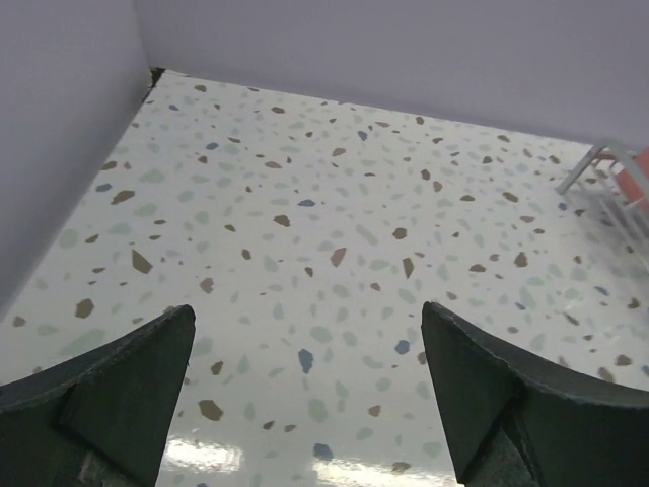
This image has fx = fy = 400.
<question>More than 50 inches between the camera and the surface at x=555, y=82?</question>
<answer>No.</answer>
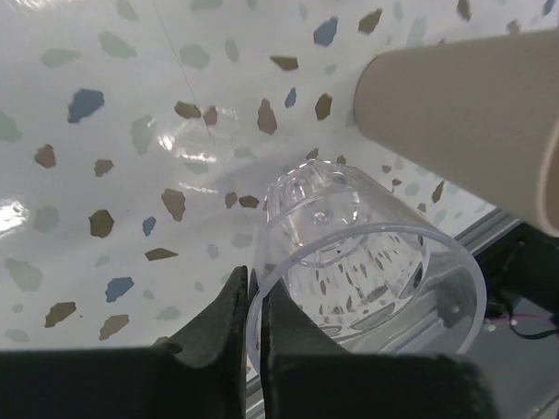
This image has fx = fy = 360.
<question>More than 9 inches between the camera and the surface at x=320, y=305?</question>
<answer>No.</answer>
